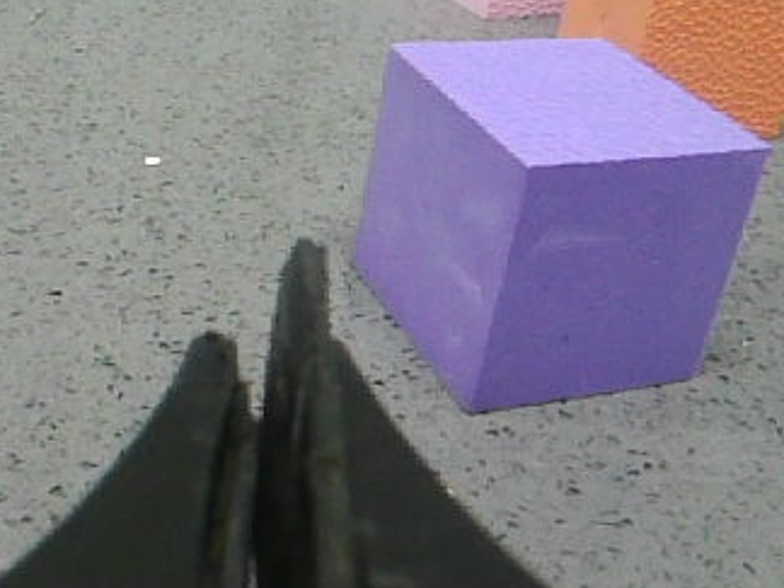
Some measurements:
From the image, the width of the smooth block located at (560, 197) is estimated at 82 millimetres.
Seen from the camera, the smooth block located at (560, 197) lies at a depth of 230 millimetres.
